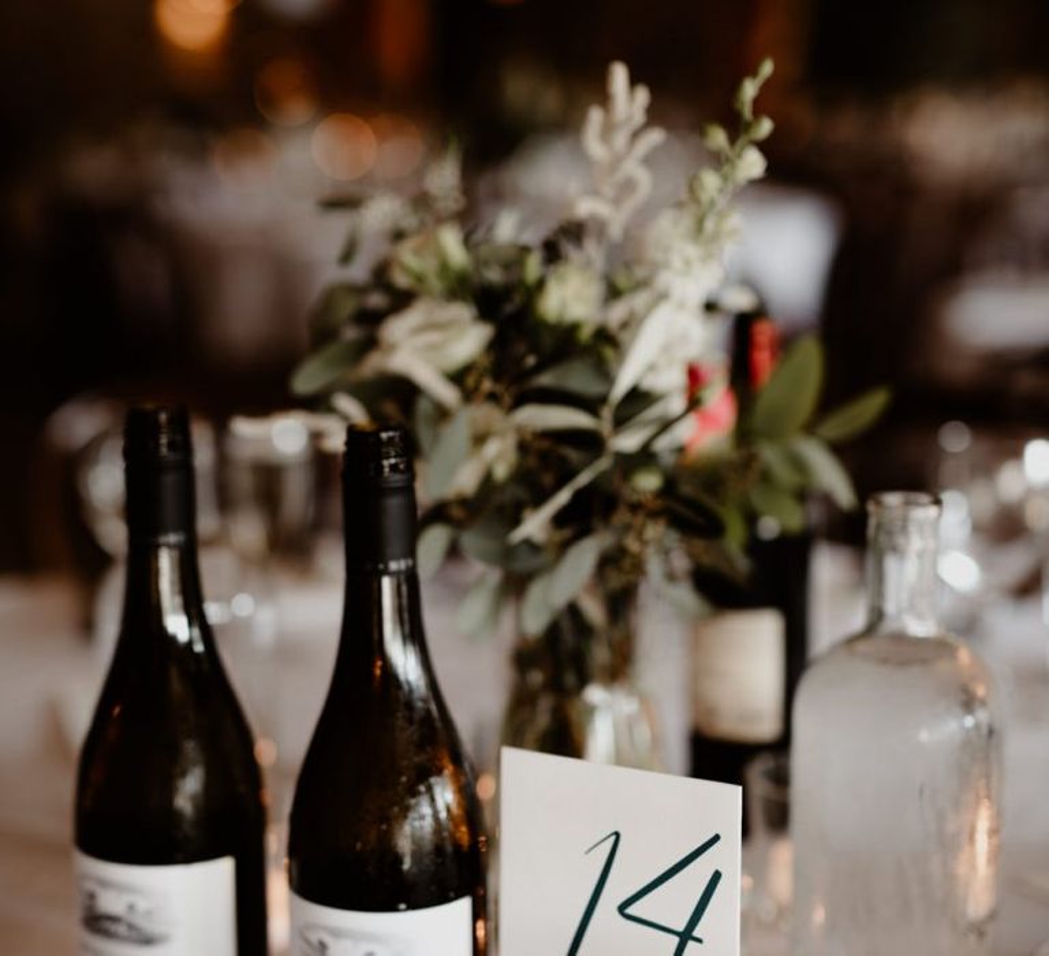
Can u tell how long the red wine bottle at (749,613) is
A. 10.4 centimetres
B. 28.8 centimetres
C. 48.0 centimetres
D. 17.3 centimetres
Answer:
B.
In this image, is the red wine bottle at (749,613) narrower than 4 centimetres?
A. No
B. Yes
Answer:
A.
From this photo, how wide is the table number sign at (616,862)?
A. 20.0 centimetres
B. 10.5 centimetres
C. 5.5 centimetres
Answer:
B.
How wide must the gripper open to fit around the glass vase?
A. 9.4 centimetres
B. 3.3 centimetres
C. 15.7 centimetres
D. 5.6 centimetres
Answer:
A.
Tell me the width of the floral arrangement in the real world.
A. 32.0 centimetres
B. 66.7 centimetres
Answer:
A.
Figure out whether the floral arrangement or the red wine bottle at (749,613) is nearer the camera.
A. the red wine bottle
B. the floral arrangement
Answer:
B.
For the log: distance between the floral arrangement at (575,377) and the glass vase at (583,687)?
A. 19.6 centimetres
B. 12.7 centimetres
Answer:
A.
